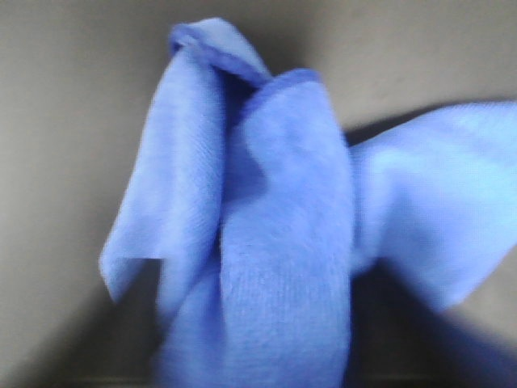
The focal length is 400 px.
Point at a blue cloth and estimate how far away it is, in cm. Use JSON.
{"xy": [283, 202], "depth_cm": 11.7}
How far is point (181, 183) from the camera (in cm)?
11.7
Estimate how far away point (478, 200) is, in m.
0.14
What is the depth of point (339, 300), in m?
0.10
